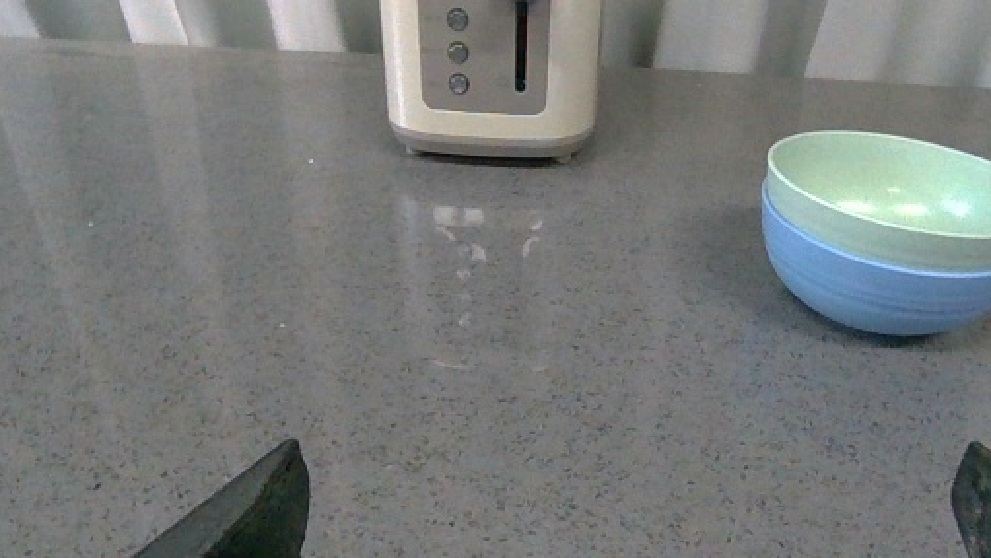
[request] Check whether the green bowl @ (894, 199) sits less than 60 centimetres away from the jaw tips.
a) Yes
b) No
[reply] a
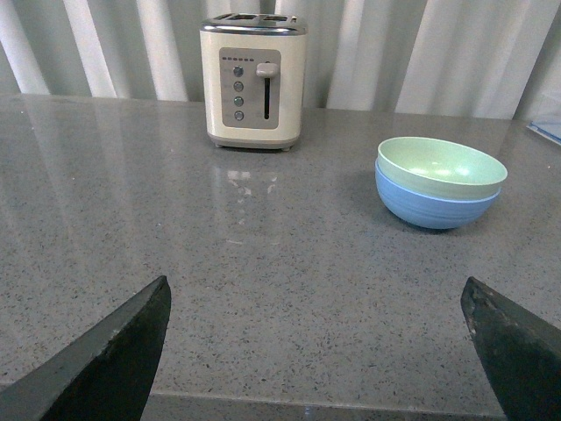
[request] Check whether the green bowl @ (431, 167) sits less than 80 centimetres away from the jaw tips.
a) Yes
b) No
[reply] a
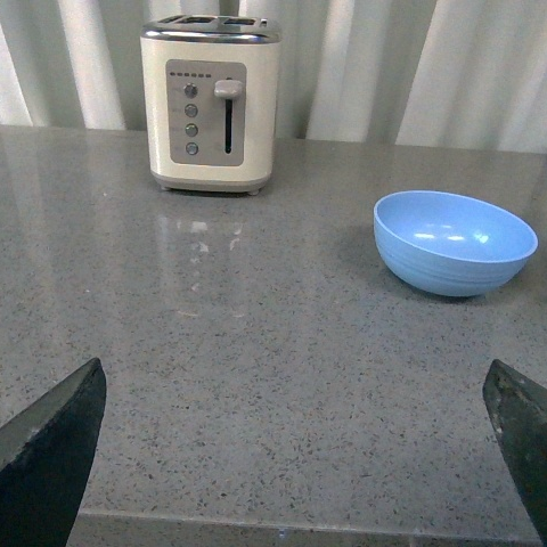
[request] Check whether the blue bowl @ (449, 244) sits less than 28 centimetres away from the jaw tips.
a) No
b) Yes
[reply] a
